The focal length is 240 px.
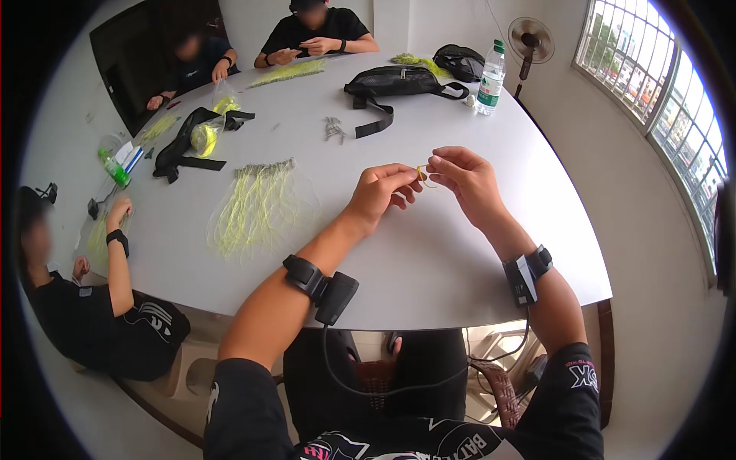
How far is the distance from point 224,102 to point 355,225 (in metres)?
0.688

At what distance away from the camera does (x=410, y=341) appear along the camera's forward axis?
0.535m

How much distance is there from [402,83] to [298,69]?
53.0cm

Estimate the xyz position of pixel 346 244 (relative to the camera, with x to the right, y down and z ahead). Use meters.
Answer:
(-0.040, 0.010, 0.330)

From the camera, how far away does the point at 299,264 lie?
0.285 metres

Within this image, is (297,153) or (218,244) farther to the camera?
(297,153)

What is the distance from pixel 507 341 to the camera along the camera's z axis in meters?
0.968

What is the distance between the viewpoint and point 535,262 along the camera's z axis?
0.878 ft

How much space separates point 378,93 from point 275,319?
602 mm

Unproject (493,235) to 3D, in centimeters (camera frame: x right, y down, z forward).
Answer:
(17.7, -0.2, 32.1)

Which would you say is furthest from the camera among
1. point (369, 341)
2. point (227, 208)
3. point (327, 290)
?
point (369, 341)

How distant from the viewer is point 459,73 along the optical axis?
0.664m

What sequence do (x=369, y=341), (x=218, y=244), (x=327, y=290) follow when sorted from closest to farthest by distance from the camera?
(x=327, y=290)
(x=218, y=244)
(x=369, y=341)

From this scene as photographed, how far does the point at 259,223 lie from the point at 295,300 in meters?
0.194

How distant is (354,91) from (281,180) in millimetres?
347

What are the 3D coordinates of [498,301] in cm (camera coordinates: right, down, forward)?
(19.3, 10.1, 32.3)

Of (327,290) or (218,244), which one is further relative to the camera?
(218,244)

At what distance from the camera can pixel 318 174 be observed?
0.449 m

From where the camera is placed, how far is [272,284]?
27.0cm

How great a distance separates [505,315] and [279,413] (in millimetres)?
348

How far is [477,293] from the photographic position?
0.335 metres

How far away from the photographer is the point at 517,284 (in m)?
0.259
